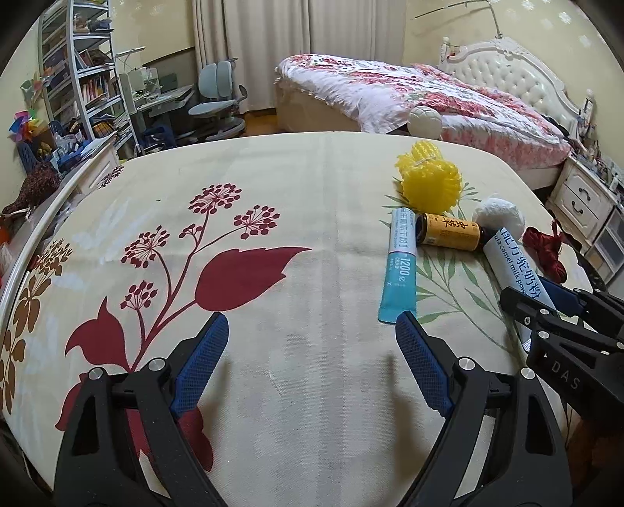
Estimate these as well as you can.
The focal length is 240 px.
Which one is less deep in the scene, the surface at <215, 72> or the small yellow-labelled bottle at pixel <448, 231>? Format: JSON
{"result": "small yellow-labelled bottle at pixel <448, 231>"}
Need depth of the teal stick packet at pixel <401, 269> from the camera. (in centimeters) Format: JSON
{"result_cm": 15.1}
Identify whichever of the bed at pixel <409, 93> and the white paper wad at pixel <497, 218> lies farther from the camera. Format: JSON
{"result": "bed"}
